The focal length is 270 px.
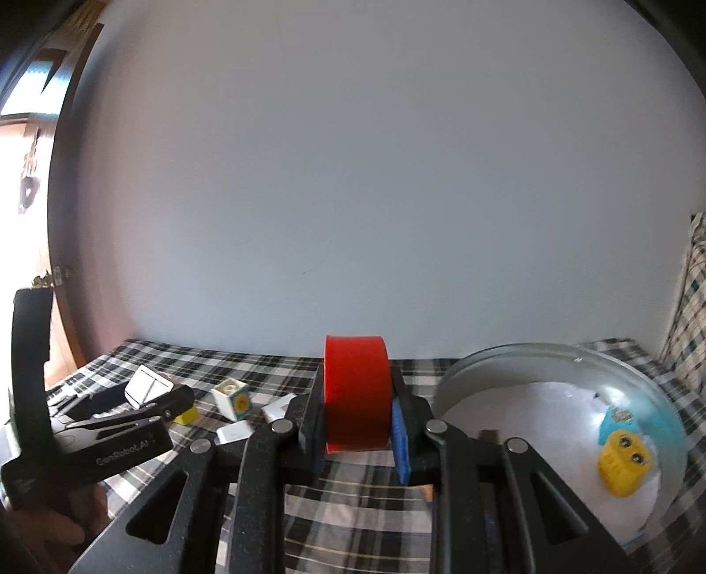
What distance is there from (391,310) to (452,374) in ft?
0.525

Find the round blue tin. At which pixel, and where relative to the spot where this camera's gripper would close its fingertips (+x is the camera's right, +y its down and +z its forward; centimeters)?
[565, 367], offset (26.2, 4.2, 13.0)

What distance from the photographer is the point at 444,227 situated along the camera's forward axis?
34.6 cm

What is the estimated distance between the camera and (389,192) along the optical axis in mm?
344

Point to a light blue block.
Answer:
(618, 417)

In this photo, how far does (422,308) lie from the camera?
1.255ft

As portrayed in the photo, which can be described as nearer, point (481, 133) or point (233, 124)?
point (481, 133)

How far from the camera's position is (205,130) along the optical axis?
0.350 metres

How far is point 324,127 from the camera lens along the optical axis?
327 millimetres

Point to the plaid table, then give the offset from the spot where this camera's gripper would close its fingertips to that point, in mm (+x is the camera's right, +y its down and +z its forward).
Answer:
[344,508], offset (-10, 126, 42)

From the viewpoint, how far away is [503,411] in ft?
0.830

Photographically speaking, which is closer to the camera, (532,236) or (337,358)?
(337,358)

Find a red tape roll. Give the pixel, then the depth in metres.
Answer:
[356, 393], 0.092 metres

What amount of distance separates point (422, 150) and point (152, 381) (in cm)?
39.9

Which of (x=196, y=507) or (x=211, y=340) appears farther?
(x=211, y=340)

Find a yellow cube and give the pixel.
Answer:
(188, 417)

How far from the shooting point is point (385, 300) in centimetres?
38.9

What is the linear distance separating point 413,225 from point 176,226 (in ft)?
1.396

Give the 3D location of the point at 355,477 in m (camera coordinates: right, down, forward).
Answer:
(0.000, 0.152, 0.205)

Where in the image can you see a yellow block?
[622, 468]

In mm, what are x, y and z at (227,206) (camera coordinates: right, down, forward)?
(-210, -160, 390)

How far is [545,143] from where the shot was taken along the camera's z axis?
274 mm

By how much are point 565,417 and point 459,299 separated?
0.726ft
